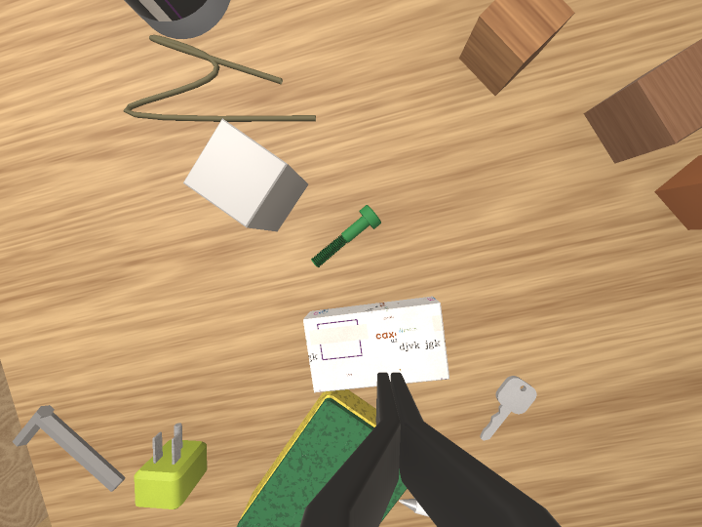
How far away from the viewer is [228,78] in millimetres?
186

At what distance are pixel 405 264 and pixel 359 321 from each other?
0.05 meters

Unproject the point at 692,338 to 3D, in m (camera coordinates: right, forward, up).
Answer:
(0.217, 0.178, -0.047)

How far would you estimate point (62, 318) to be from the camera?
0.676 ft

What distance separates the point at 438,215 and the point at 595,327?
12.5cm

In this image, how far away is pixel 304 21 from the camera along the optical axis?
18.0 cm

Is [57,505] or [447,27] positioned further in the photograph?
[57,505]

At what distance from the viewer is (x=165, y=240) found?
197 mm

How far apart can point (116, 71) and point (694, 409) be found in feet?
1.45

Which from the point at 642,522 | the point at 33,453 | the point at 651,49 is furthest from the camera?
the point at 33,453

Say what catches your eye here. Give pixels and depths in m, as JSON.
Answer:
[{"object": "sponge", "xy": [312, 461], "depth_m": 0.171}, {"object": "block", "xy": [246, 180], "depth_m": 0.140}, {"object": "key", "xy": [510, 403], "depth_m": 0.186}, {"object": "bolt", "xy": [348, 235], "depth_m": 0.177}, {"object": "charger", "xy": [170, 471], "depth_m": 0.175}, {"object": "box", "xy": [376, 344], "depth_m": 0.169}]

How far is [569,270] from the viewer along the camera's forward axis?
180 mm

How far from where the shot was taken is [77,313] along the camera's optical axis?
0.673 feet

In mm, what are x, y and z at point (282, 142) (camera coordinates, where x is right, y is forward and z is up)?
(-46, 187, 80)

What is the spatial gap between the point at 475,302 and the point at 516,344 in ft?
0.13

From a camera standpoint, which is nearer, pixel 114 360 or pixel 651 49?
pixel 651 49

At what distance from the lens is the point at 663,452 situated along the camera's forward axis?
18.5 cm

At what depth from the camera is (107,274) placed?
0.20 metres
